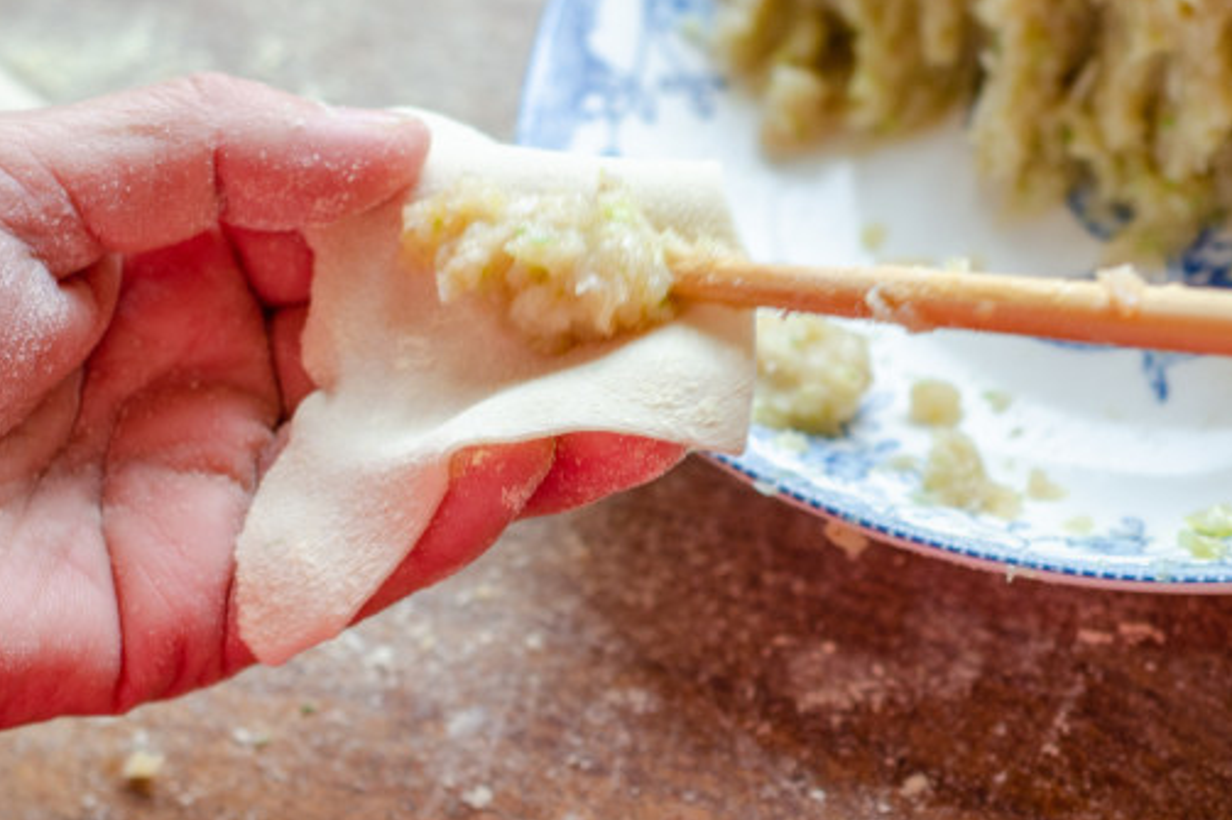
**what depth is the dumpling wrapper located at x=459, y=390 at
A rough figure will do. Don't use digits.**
Thirty-one centimetres.

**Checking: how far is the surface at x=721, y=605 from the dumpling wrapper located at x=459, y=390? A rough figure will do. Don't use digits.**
Seven centimetres.

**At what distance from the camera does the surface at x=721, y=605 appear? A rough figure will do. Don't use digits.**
Thirty-six centimetres.

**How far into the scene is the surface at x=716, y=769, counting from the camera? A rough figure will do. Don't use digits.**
Thirty-four centimetres.

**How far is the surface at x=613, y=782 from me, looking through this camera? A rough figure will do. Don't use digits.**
Thirty-four centimetres.

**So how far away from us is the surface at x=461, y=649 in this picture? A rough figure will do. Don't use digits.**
Thirty-six centimetres.

